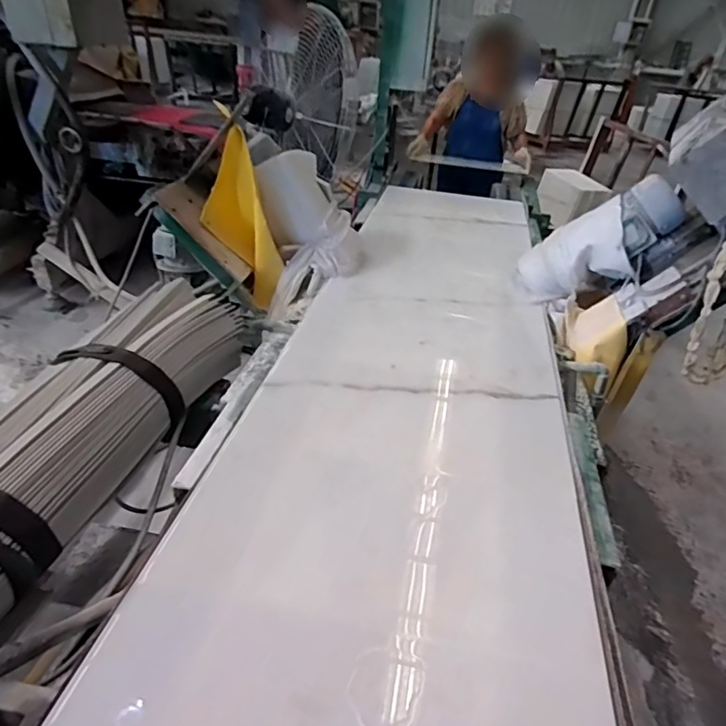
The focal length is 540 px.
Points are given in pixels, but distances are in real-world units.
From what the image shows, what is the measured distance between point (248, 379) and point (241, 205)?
577 mm

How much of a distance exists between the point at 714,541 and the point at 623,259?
107.7 centimetres

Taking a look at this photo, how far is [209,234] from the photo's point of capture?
1.484 m

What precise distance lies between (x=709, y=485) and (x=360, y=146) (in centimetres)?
205.8

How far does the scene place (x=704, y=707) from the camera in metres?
1.326

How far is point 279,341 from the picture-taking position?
135.6 centimetres

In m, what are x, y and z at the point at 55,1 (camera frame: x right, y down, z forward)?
(-1.154, -1.354, 2.177)

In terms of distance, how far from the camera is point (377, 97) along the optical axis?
2420mm

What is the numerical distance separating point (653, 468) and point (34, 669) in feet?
6.813

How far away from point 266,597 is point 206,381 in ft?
2.157

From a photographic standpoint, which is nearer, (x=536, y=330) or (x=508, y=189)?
(x=536, y=330)

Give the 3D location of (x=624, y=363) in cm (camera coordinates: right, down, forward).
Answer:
(67.0, 0.2, 135.2)

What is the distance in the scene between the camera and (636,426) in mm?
2234

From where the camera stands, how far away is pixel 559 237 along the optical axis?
61.04 inches

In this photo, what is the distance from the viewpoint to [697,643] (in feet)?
4.821

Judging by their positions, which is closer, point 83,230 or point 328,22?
point 328,22

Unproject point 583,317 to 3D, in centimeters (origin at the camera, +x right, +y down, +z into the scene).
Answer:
(61.3, -12.3, 147.7)

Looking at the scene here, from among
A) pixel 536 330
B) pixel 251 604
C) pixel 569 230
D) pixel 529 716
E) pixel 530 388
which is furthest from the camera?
pixel 569 230

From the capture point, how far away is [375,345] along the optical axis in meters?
1.278

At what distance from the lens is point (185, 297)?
4.288 feet

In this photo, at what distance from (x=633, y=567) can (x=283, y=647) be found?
1357 mm

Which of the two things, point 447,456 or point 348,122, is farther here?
point 348,122

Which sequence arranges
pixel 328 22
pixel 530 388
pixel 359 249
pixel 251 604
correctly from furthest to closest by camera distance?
pixel 328 22
pixel 359 249
pixel 530 388
pixel 251 604
